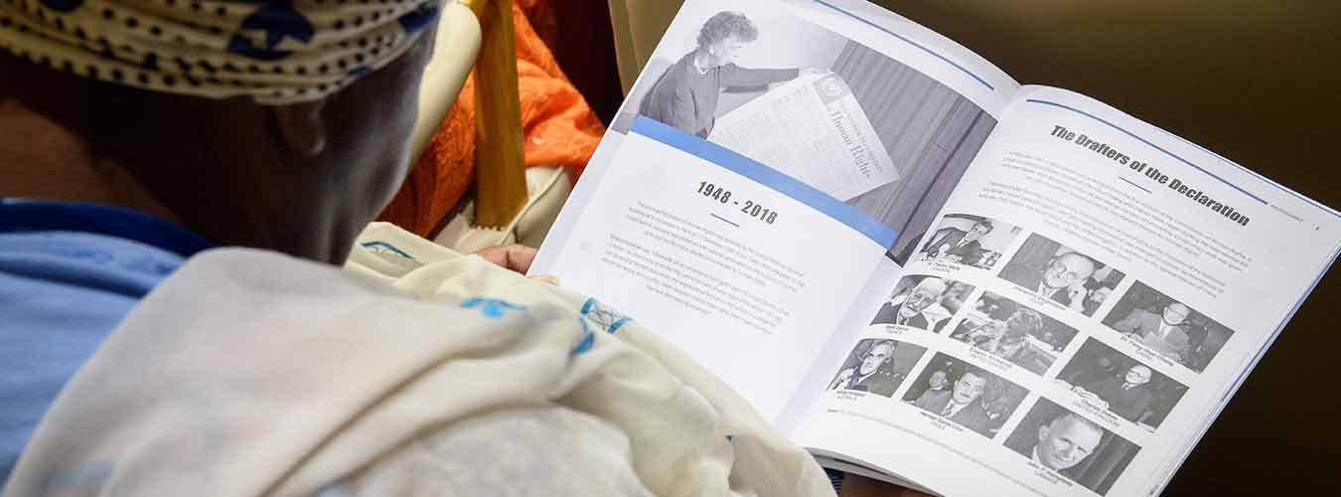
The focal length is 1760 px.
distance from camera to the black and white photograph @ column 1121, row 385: 95.6 centimetres.
